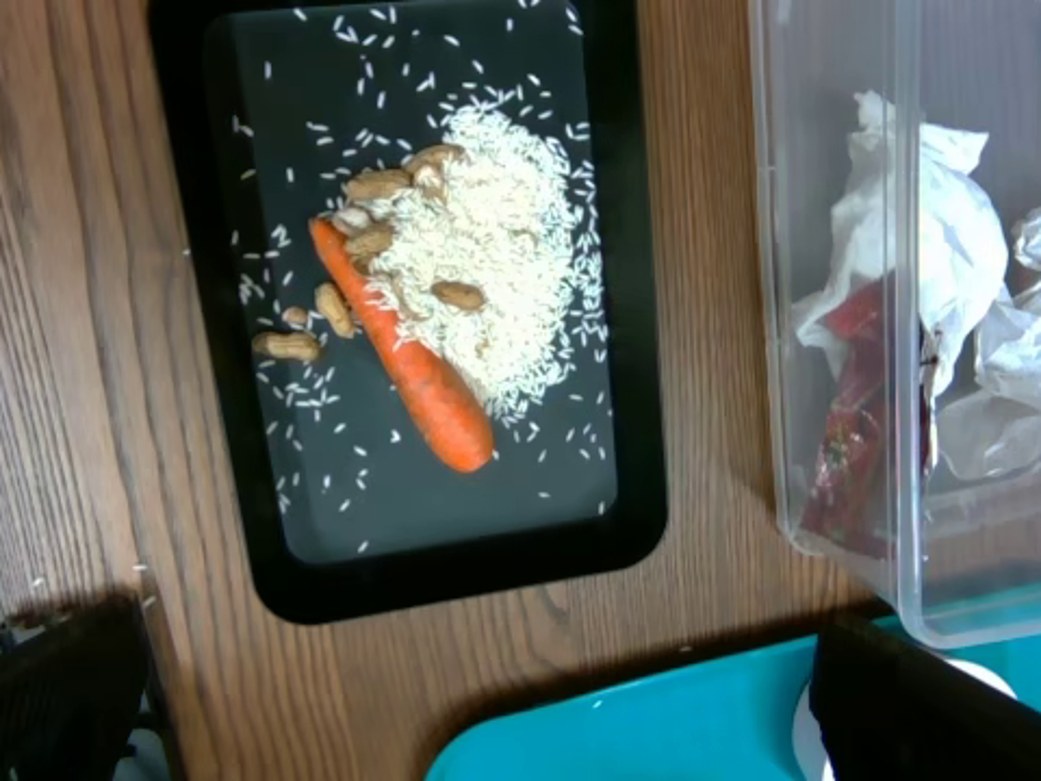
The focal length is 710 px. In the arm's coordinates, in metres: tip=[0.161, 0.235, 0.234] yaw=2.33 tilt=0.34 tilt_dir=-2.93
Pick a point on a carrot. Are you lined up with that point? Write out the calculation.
Carrot: at (447, 415)
Spot straight below the gripper: (387, 382)
Offset right in the picture: about 0.025 m
Offset up in the picture: about -0.013 m
Picture right, in the arm's axes = (cos(yaw), sin(yaw)) = (cos(2.33), sin(2.33)) = (-0.688, 0.725)
Picture up, in the arm's axes = (-sin(yaw), cos(yaw)) = (-0.725, -0.688)
Move = offset right * picture right + offset up * picture up = 0.025 * (-0.688, 0.725) + (-0.013) * (-0.725, -0.688) = (-0.008, 0.027) m
Target = tip + move = (0.161, 0.235) + (-0.008, 0.027) = (0.153, 0.262) m
Length of the move = sqrt((-0.008)^2 + 0.027^2) = 0.028 m
Lined up (within 0.02 m)? 0.028 >= 0.02, so no
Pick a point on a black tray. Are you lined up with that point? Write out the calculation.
Black tray: at (443, 534)
Spot straight below the gripper: (387, 382)
Offset right in the picture: about 0.026 m
Offset up in the picture: about -0.077 m
Picture right, in the arm's axes = (cos(yaw), sin(yaw)) = (cos(2.33), sin(2.33)) = (-0.688, 0.725)
Picture up, in the arm's axes = (-sin(yaw), cos(yaw)) = (-0.725, -0.688)
Move = offset right * picture right + offset up * picture up = 0.026 * (-0.688, 0.725) + (-0.077) * (-0.725, -0.688) = (0.038, 0.072) m
Target = tip + move = (0.161, 0.235) + (0.038, 0.072) = (0.199, 0.307) m
Length of the move = sqrt(0.038^2 + 0.072^2) = 0.081 m
Lined up (within 0.02 m)? 0.081 >= 0.02, so no
